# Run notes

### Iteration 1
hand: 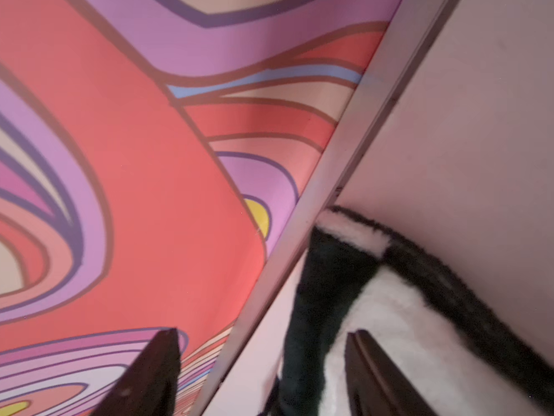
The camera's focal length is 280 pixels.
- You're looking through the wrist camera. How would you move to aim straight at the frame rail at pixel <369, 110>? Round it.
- 5 centimetres right, 6 centimetres up
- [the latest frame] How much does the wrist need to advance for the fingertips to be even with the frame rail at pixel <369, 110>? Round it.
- roughly 8 centimetres

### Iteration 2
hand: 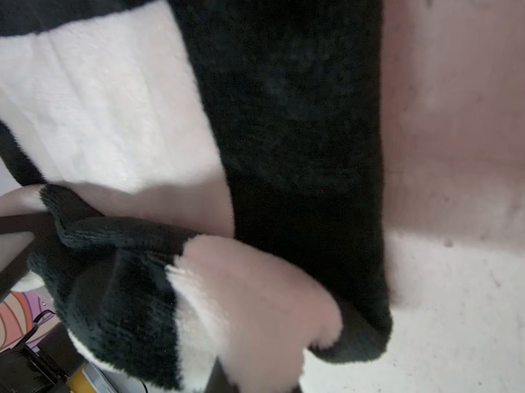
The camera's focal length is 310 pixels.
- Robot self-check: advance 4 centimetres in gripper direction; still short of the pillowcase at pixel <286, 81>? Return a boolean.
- false

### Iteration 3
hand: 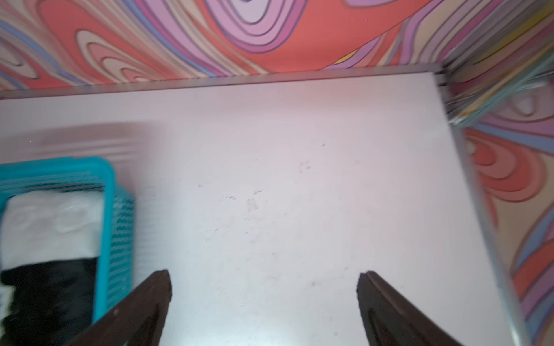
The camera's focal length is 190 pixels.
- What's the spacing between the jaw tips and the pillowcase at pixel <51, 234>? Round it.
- roughly 35 centimetres
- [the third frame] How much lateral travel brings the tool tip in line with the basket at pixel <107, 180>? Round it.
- 24 centimetres left
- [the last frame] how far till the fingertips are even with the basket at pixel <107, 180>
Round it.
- roughly 18 centimetres
